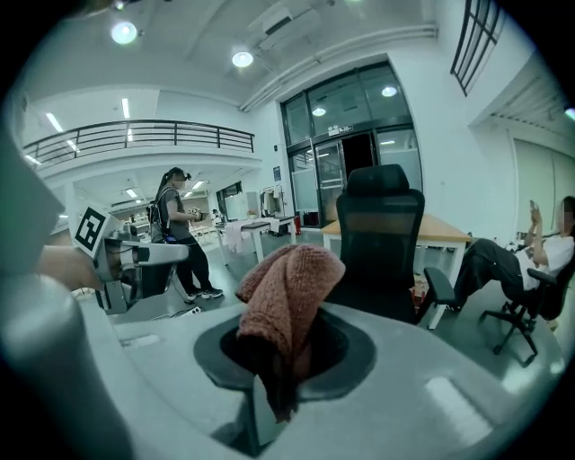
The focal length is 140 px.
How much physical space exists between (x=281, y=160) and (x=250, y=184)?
1.657 meters

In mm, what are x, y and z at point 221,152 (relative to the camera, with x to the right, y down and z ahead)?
(-1825, -2208, 3213)

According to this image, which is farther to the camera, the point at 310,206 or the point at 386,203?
the point at 310,206

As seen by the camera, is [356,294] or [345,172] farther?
[345,172]

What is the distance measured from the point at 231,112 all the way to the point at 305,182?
3383mm

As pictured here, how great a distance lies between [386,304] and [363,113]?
3.873m

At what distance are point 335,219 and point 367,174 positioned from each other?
3.001 metres

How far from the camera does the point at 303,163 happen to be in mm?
3740

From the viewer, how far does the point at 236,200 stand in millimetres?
4790

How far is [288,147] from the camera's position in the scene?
3745 millimetres

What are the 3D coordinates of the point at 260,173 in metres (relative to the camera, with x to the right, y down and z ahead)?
(-0.907, -1.978, 4.332)

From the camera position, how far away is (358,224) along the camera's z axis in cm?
75.0

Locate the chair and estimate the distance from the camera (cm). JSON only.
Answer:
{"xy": [382, 242], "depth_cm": 66.4}

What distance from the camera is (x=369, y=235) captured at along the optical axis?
70.8 centimetres

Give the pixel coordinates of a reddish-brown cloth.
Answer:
[288,292]

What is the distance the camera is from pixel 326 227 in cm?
100.8

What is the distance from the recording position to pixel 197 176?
13.536 feet

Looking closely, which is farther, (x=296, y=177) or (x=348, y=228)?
(x=296, y=177)

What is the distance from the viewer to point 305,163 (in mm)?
3686
